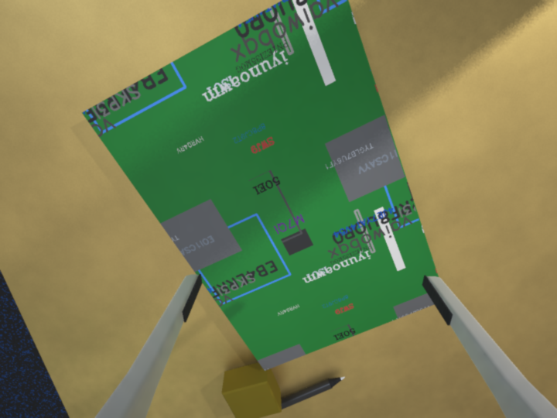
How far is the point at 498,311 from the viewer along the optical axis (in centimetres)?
27.8

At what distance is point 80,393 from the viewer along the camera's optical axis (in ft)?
0.964

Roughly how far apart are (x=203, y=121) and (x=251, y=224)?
7.7 centimetres

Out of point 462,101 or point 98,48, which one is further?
point 462,101

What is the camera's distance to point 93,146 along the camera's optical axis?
20.6cm

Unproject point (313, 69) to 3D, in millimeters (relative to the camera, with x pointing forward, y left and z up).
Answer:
(180, -21, 84)

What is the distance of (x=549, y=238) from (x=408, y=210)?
0.449 feet

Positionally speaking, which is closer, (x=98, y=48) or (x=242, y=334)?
(x=98, y=48)

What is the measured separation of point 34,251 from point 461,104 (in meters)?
0.333

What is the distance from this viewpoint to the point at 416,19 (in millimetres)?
186

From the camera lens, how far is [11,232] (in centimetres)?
22.7

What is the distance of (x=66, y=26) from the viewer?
179mm

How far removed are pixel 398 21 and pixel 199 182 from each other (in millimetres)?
162

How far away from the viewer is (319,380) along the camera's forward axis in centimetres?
30.1

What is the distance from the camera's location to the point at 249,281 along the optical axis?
0.771ft

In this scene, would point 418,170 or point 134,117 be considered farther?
point 418,170

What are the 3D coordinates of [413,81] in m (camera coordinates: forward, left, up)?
(0.199, -0.090, 0.084)

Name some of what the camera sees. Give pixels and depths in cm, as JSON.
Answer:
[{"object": "block", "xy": [251, 392], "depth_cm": 26.8}, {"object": "pen", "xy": [309, 392], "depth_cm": 29.6}, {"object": "book", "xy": [278, 179], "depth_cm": 20.5}]
